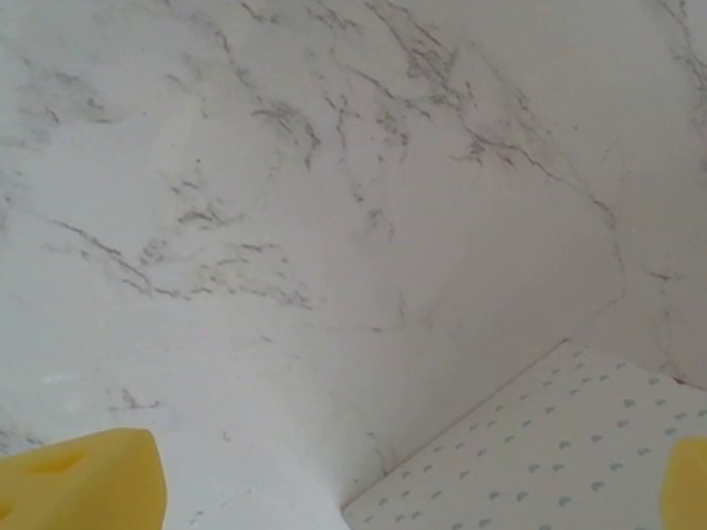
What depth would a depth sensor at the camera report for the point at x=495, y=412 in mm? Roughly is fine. 253
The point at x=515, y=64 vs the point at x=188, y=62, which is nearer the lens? point at x=188, y=62
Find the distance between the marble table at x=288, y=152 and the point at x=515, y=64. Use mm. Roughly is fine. 94
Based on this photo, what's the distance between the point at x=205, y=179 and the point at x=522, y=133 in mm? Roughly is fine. 120
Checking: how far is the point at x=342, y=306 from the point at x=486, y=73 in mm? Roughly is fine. 102
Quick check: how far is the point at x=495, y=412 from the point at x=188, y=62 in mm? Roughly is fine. 161
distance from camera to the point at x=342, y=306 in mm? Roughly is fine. 242
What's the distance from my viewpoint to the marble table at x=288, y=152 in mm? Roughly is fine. 232
